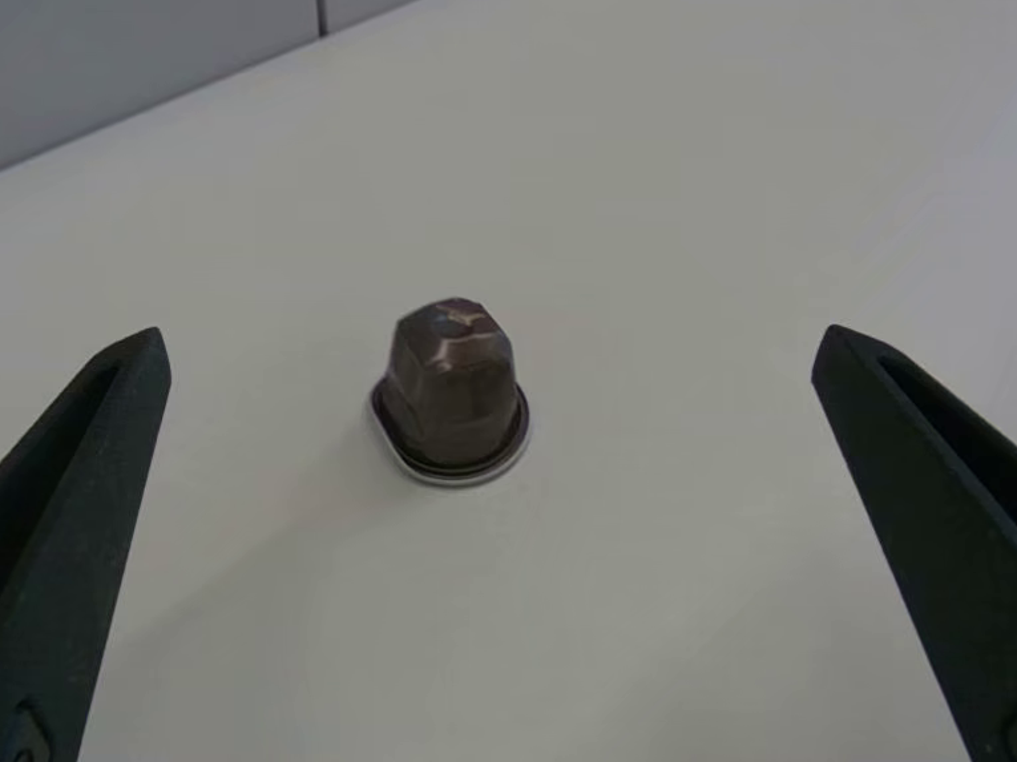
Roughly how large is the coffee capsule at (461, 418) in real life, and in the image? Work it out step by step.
Physical span ≈ 4.0 cm
Opposite edges: (409, 314), (491, 477)
Span in pixels = √((491 − 409)² + (477 − 314)²) = 182 px
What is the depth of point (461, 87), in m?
0.300
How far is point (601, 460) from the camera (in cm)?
19.5
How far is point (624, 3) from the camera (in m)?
0.345
